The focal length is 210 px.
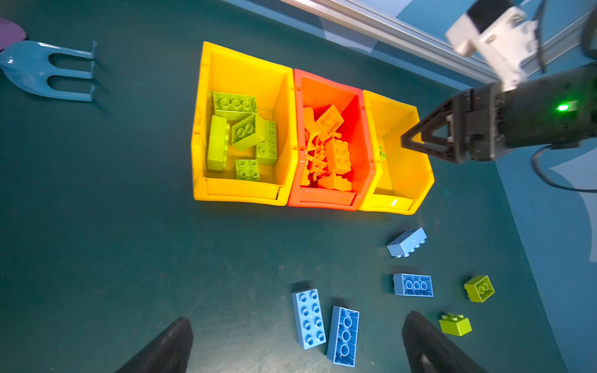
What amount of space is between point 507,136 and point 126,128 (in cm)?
43.0

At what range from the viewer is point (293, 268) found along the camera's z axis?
301 mm

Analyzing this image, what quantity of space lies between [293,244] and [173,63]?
0.32 meters

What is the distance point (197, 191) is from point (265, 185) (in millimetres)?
81

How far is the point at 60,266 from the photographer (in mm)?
217

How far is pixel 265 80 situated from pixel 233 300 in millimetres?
284

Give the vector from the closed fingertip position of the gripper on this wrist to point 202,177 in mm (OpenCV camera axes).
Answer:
(-107, -76, 149)

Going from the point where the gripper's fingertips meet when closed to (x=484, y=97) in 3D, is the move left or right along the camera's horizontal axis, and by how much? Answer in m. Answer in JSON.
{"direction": "right", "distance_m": 0.173}

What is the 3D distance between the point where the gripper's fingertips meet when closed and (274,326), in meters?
0.21

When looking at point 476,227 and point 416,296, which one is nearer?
point 416,296

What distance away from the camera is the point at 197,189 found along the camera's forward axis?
0.25m

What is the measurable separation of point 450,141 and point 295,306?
10.17 inches

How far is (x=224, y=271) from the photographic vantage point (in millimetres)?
269

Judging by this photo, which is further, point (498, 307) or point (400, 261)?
point (498, 307)

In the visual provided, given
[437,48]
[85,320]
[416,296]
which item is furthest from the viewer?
[437,48]

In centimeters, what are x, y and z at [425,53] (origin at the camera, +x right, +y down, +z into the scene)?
(30.2, -31.7, 48.3)

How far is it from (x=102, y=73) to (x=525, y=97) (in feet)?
1.58

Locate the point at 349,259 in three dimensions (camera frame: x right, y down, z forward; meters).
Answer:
(0.087, 0.089, 0.337)

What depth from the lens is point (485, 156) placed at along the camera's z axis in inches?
7.76

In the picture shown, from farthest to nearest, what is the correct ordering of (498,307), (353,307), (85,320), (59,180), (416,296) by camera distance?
1. (498,307)
2. (416,296)
3. (353,307)
4. (59,180)
5. (85,320)

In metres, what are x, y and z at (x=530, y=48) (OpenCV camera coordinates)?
(0.226, -0.137, 0.201)

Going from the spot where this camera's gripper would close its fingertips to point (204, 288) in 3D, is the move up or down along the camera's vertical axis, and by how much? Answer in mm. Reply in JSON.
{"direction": "down", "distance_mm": 51}

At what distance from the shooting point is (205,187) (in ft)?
0.81

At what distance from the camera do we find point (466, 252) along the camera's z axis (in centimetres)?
43.8

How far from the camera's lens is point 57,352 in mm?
199

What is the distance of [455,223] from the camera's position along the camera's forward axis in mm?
451

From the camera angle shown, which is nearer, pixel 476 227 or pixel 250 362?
pixel 250 362
